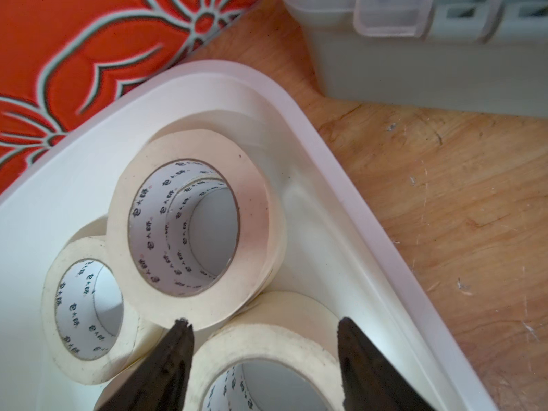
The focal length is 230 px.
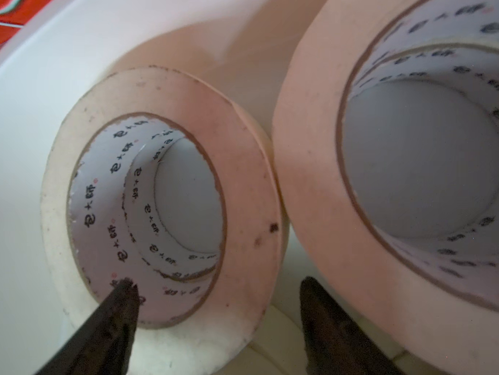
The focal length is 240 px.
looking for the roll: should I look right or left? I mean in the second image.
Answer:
Left
